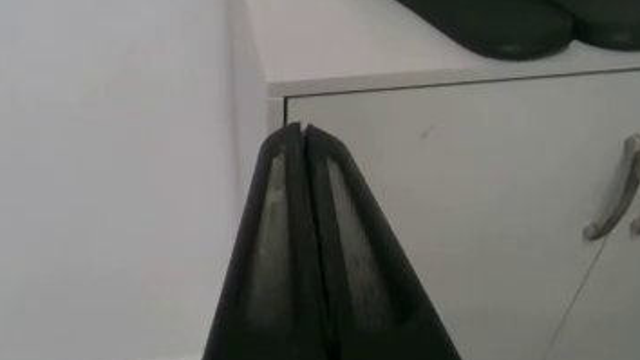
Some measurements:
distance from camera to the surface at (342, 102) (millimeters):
311
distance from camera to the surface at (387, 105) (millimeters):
320
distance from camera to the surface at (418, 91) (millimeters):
320
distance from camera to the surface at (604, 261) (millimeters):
472
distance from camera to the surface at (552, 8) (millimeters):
353
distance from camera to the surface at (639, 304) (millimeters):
526
